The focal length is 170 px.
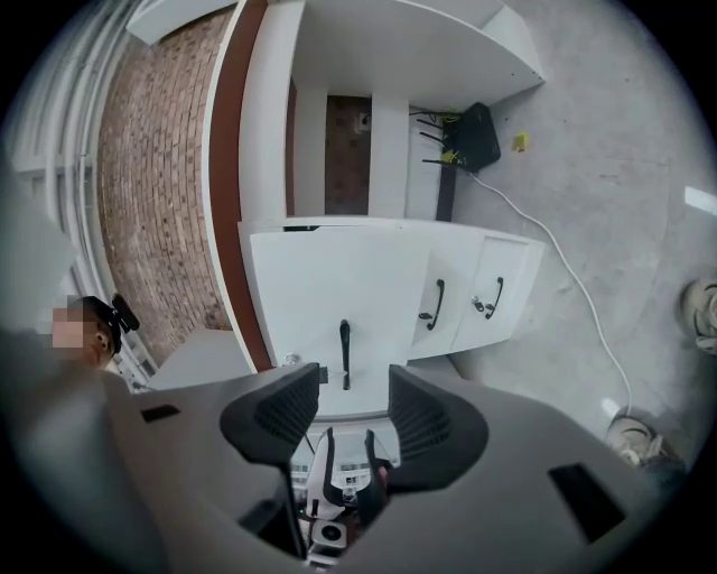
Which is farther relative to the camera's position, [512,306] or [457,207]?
[457,207]

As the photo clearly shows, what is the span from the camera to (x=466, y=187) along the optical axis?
25.03 inches

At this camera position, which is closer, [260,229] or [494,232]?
[260,229]

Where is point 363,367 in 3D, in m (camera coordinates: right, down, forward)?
(0.009, 0.112, 0.212)

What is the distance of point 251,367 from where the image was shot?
276 millimetres

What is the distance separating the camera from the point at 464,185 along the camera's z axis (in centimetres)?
64.7

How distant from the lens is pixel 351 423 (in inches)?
18.50

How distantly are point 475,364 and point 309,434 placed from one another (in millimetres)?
670

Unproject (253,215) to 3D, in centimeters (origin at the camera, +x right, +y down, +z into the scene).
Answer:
(-16.7, -10.9, 23.8)

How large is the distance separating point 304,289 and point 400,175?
0.665m

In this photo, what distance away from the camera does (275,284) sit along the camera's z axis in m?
0.158

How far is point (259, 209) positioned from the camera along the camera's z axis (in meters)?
0.235

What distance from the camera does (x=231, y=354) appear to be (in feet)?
2.278

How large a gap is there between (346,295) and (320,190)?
0.580m

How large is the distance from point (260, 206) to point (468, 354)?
853 millimetres

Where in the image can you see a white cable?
[589, 302]

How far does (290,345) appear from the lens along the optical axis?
186mm

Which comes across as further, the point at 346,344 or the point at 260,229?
the point at 260,229
